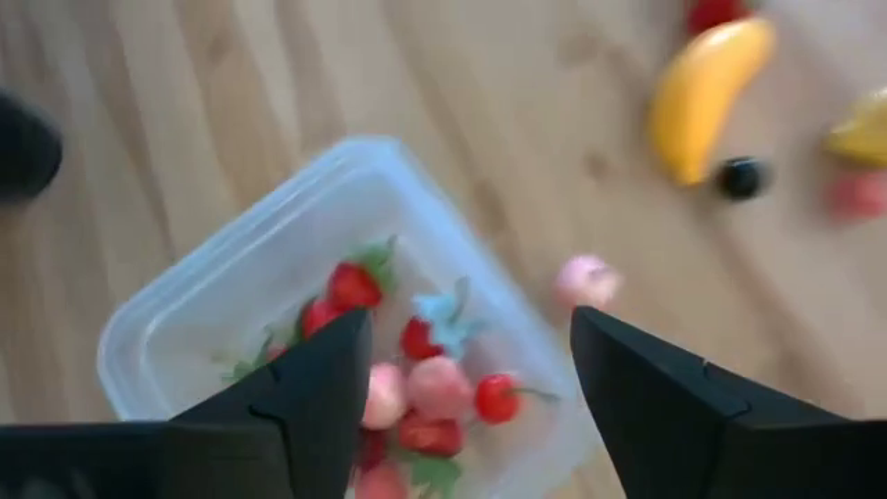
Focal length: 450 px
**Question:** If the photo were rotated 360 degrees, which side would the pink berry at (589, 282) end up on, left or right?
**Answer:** Right

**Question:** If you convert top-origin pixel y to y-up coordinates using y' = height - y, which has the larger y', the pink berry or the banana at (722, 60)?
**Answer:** The banana

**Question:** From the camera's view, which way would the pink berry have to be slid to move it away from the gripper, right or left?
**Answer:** Right

